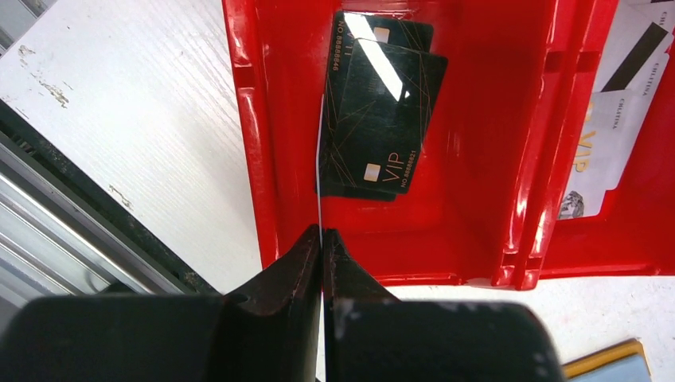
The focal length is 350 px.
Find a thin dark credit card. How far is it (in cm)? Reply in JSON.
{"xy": [395, 77], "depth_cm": 19.3}
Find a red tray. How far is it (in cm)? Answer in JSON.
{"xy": [470, 230], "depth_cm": 20.0}
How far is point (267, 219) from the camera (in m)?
0.150
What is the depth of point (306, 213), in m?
0.233
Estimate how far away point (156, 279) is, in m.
0.268
